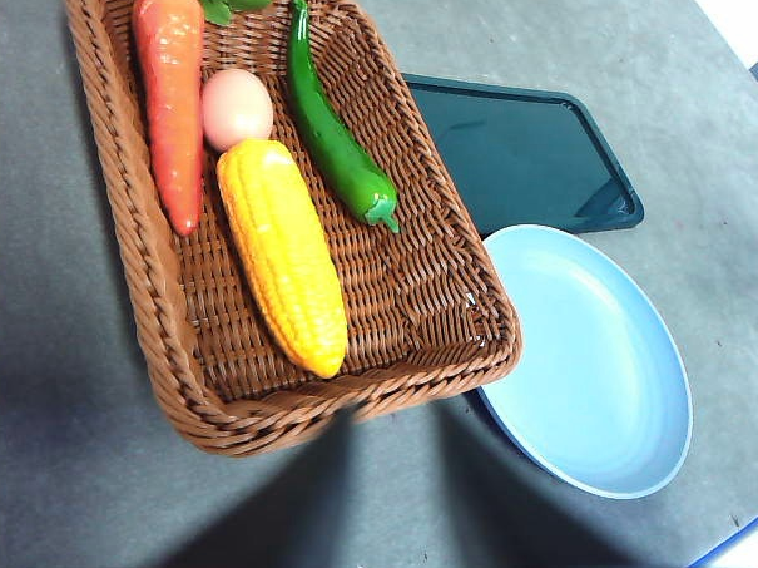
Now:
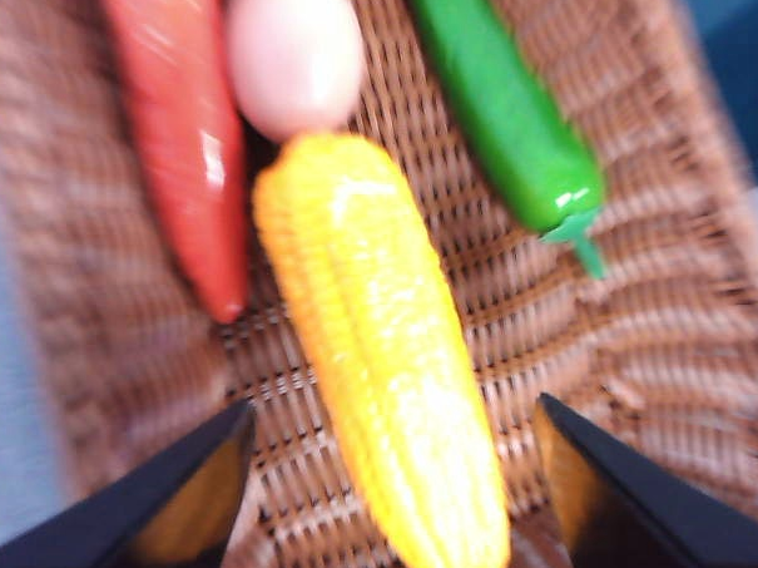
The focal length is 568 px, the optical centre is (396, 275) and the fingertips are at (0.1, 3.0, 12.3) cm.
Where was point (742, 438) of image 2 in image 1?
[470, 316]
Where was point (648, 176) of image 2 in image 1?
[418, 193]
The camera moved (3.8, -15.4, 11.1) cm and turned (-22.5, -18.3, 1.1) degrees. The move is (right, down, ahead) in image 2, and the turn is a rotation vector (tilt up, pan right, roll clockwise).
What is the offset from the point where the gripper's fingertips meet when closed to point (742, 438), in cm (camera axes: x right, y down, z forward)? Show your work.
In image 1: (470, 316)
Lens distortion: small
Corrected for the turn = (470, 316) rotated by (22.5, 18.3, -1.1) degrees = (681, 73)
Disparity in y = 73 - 438 = -365 px
Pixels from centre = 73 - 275 = -202 px
Depth = (focal length · move down - pixels from centre · move ahead) / disparity = (568 · (-15.4) - (-202) · 11.1) / (-365) = (-8747.2 - (-2242.2)) / (-365) = -6505 / (-365) = 17.8 cm
Right of the camera = (x - centre x) · depth / focal length = (742 - 396) · 17.8 / 568 = 10.8 cm
Down from the camera = (y - centre y) · depth / focal length = (438 - 275) · 17.8 / 568 = 5.1 cm
Offset = (right, down, depth) - fingertips = (10.8, 5.1, 17.8) - (0.1, 3.0, 12.3) = (10.7, 2.1, 5.5) cm
Between the fingers? no
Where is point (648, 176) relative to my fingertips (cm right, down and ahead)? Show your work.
In image 1: (418, 193)
Lens distortion: small
Corrected for the turn = (418, 193) rotated by (22.5, 18.3, -1.1) degrees = (626, -84)
Disparity in y = -84 - 176 = -260 px
Pixels from centre = -84 - 275 = -359 px
Depth = (focal length · move down - pixels from centre · move ahead) / disparity = (568 · (-15.4) - (-359) · 11.1) / (-260) = (-8747.2 - (-3984.9)) / (-260) = -4762.3 / (-260) = 18.3 cm
Right of the camera = (x - centre x) · depth / focal length = (648 - 396) · 18.3 / 568 = 8.1 cm
Down from the camera = (y - centre y) · depth / focal length = (176 - 275) · 18.3 / 568 = -3.2 cm
Offset = (right, down, depth) - fingertips = (8.1, -3.2, 18.3) - (0.1, 3.0, 12.3) = (8.0, -6.2, 6.0) cm
Between the fingers? no
